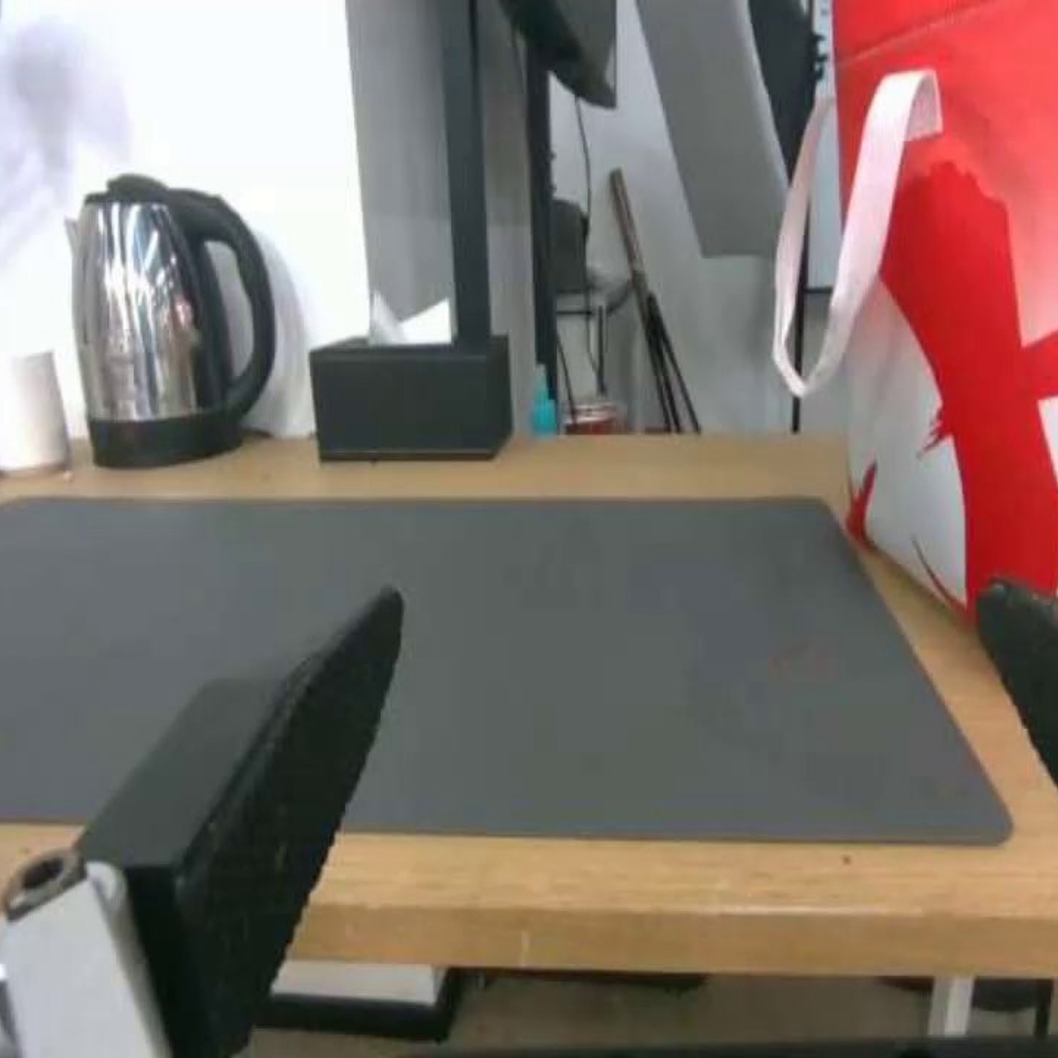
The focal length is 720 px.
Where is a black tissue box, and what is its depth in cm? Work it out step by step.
Pixel: (390, 401)
Endpoints: (314, 401), (511, 397)
Size in pixels = sqrt((511 - 314)^2 + (401 - 397)^2) = 197 px
True size ≈ 21.5 cm
Distance from the camera = focal length * true size / size in pixels = 720 * 21.5 / 197 = 78.6 cm
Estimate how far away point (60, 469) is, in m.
0.787
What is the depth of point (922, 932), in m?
0.256
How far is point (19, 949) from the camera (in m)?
0.059
